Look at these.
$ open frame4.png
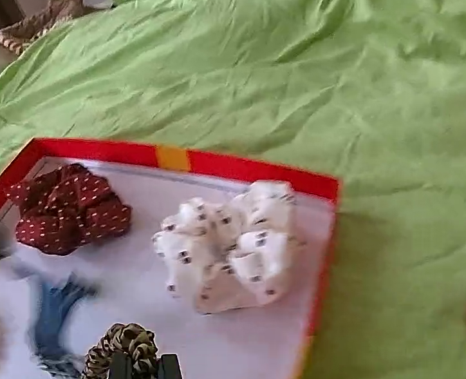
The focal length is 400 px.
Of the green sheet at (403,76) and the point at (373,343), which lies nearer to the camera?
That would be the point at (373,343).

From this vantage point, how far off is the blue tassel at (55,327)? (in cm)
That's 21.6 cm.

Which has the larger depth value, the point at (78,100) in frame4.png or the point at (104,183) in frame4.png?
Looks like the point at (78,100) in frame4.png.

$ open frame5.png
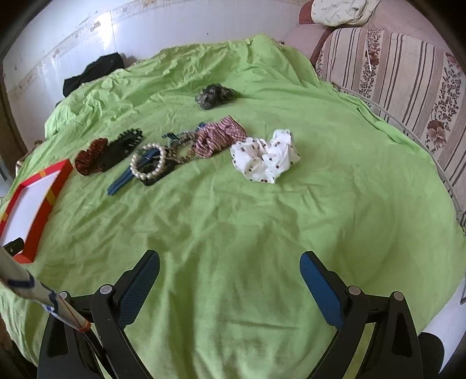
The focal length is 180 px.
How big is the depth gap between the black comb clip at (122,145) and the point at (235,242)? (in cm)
12.3 cm more distance.

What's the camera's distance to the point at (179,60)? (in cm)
The point at (179,60) sits about 43.9 cm away.

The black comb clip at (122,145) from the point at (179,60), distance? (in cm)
They're about 39.2 cm apart.

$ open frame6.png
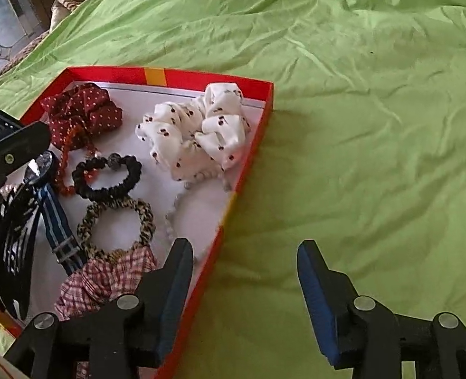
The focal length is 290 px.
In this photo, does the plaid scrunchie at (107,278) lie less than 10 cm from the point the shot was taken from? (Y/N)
N

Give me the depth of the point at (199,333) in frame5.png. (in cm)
It's roughly 10.6 cm from the lens.

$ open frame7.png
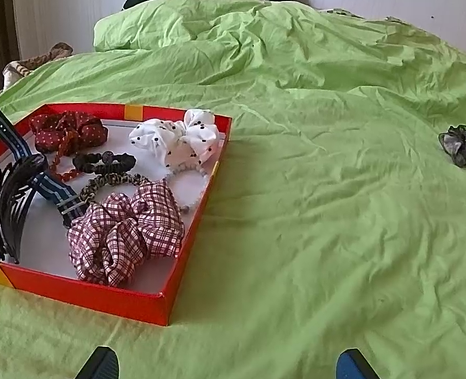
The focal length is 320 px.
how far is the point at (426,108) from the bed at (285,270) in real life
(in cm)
Estimated: 50.3 cm.

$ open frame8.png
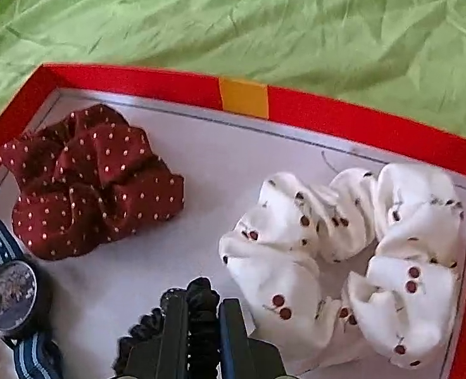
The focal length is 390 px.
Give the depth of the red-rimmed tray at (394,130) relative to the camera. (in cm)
Roughly 16.2 cm.

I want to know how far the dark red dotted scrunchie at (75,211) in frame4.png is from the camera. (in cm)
25.2 cm.

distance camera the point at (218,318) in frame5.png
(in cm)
About 11.4 cm.

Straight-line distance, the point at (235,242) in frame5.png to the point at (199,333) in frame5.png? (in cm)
8.7 cm or so.

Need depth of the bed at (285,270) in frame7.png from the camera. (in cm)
Somewhere near 21.8 cm.

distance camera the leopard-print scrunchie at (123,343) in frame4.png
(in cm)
Roughly 11.9 cm from the viewpoint.

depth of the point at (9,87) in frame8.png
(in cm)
27.4 cm from the camera.

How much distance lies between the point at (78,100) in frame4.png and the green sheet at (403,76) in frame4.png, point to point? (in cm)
That's roughly 36.3 cm.

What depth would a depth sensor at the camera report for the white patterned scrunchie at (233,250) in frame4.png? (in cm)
I'd estimate 21.9 cm.

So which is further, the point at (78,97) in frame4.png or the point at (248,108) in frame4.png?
My answer is the point at (78,97) in frame4.png.

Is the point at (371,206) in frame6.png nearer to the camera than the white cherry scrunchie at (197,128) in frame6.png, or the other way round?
It looks like the point at (371,206) in frame6.png is nearer.

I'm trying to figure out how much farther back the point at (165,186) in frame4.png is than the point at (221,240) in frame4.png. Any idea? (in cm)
About 7.2 cm further away.

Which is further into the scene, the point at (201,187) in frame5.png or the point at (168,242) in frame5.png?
The point at (201,187) in frame5.png.

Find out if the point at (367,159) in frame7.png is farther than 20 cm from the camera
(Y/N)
Y

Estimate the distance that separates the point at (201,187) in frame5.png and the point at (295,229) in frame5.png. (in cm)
Roughly 12.0 cm.

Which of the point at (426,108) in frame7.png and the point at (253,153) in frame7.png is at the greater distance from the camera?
I'd go with the point at (426,108) in frame7.png.

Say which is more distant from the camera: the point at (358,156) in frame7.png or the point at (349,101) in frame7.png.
the point at (349,101) in frame7.png

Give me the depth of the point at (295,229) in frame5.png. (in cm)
Estimated at 16.5 cm.

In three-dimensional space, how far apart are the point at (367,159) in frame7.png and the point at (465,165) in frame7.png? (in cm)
Looks like 23.0 cm.

